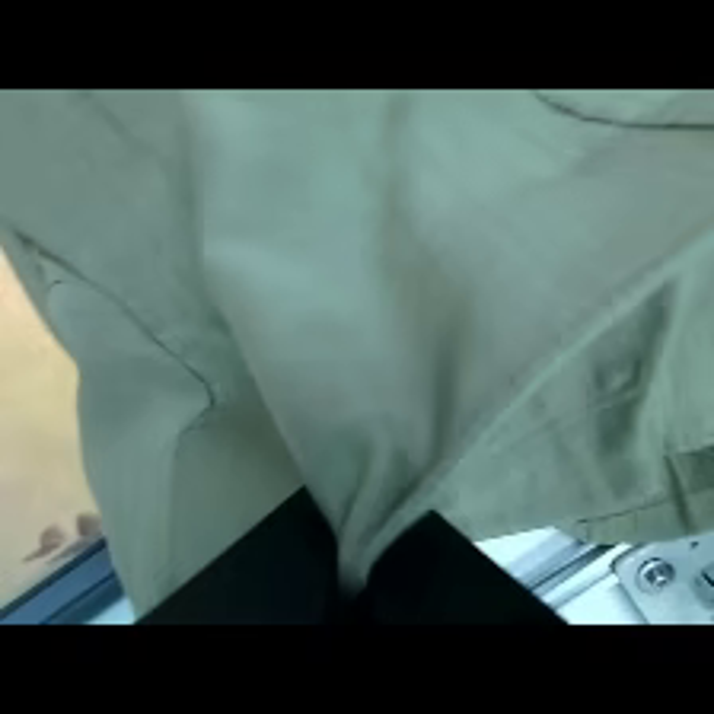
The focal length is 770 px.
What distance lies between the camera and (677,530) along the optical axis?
380 mm

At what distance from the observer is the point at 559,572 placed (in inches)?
15.17

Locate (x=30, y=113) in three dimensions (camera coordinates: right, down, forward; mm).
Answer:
(-107, -90, 270)

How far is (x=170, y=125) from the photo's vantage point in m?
0.276

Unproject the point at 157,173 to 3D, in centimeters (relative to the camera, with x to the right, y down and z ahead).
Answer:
(-6.4, -7.2, 28.1)

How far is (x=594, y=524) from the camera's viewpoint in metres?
0.375

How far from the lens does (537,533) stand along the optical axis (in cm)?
37.7

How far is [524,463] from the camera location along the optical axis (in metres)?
0.362

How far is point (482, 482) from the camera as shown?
36.3 cm

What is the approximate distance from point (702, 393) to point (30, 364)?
300 mm

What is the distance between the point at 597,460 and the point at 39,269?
26.1 cm

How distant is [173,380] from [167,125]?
96 mm

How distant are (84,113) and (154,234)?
0.049 metres

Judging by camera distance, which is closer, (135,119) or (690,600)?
(135,119)

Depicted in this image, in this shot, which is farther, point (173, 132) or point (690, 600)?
point (690, 600)

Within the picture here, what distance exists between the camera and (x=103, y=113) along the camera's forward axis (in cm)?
27.5

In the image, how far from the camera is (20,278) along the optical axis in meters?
0.296

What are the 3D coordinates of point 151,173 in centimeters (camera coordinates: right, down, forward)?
(-6.7, -7.2, 28.2)

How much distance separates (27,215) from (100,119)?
0.045 metres

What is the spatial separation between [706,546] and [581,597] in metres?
0.067
